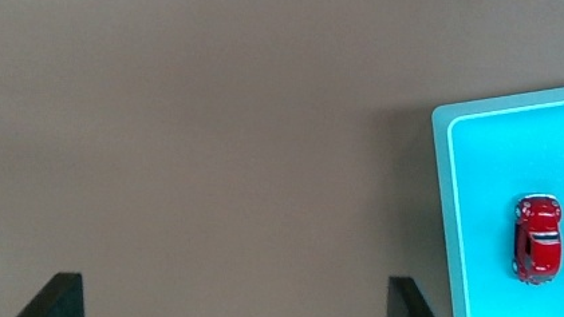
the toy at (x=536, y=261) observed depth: 22.5 inches.
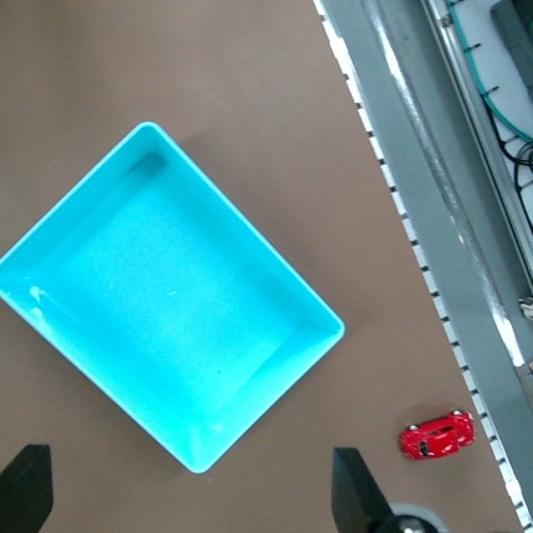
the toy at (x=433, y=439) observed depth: 25.6 inches.
